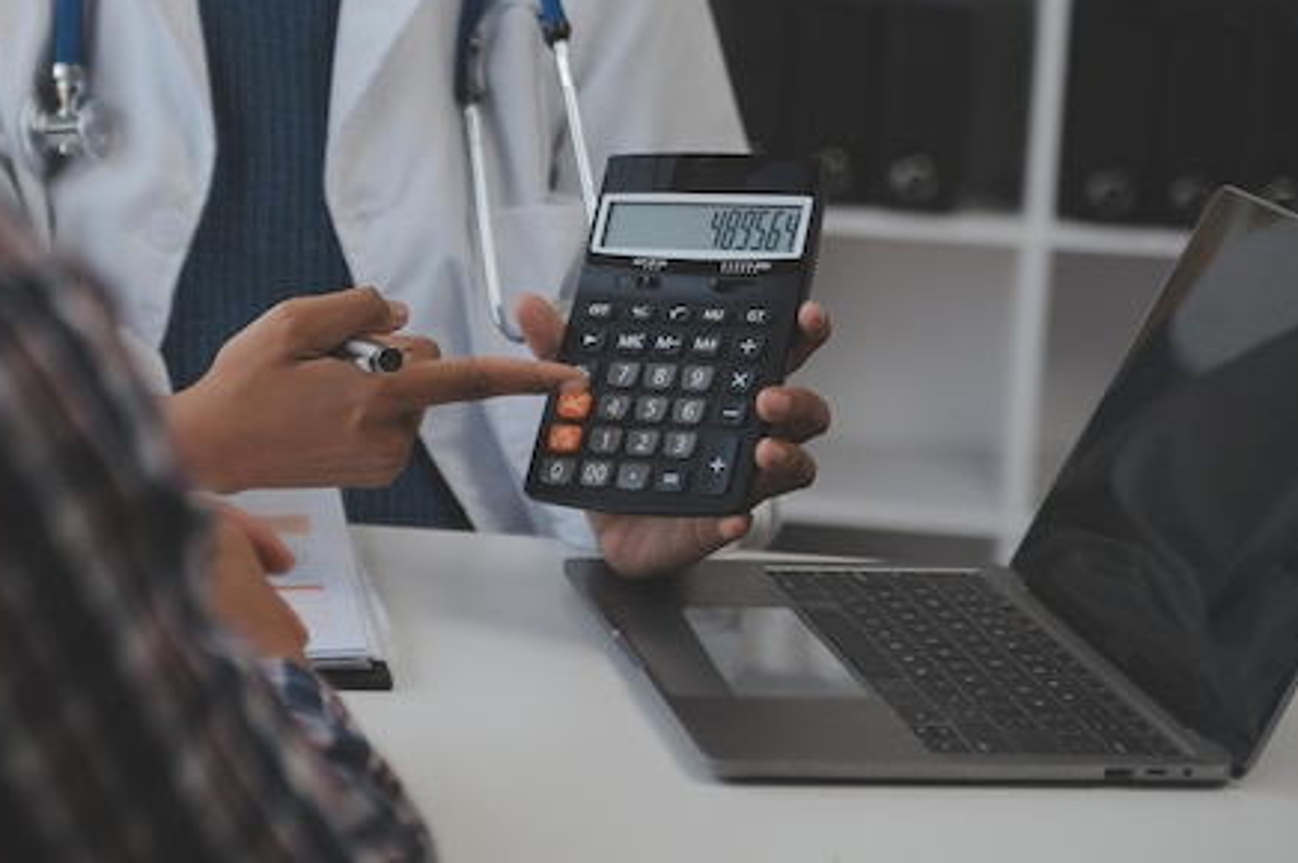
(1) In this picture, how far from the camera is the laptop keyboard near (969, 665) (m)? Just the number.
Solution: 1.86
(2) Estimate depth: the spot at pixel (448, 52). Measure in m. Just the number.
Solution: 2.36
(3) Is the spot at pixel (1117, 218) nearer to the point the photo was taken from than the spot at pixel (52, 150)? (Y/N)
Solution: N.
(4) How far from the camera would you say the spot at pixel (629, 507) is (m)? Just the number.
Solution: 1.93
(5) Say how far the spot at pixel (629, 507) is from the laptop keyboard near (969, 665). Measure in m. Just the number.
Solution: 0.19
